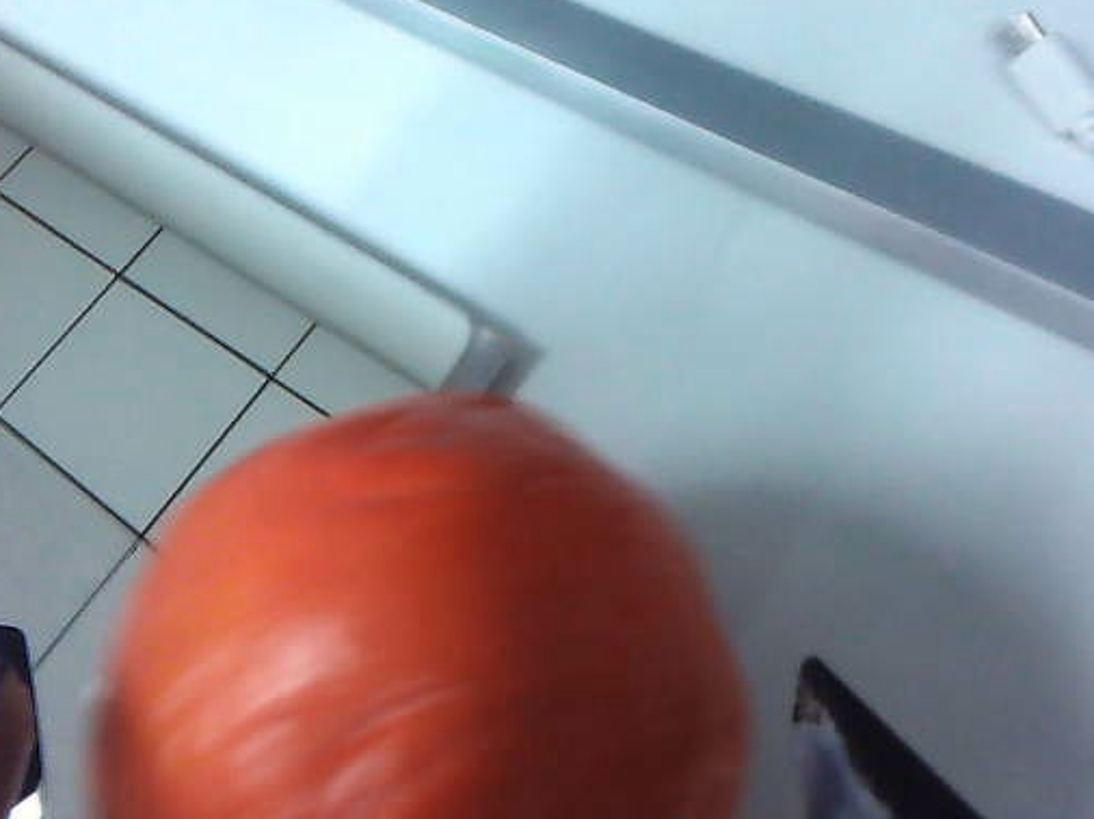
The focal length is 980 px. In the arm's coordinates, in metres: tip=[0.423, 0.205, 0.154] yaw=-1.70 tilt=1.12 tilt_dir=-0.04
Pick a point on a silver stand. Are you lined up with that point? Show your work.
Silver stand: pixel (705, 85)
Going straight down, the gripper lands at: (518, 770)
Error right in the image ≈ 0.039 m
Error up in the image ≈ 0.123 m
Image right, in the arm's axes = (cos(yaw), sin(yaw)) = (cos(-1.70), sin(-1.70)) = (-0.129, -0.992)
Image up, in the arm's axes = (-sin(yaw), cos(yaw)) = (0.992, -0.129)
Move = error right × image right + error up × image up = 0.039 × (-0.129, -0.992) + 0.123 × (0.992, -0.129) = (0.117, -0.055) m
New position = tip + move = (0.423, 0.205) + (0.117, -0.055) = (0.540, 0.150) m
Distance to move = √(0.117² + (-0.055)²) = 0.129 m
Lined up (within 0.02 m)? 0.129 ≥ 0.02, so no
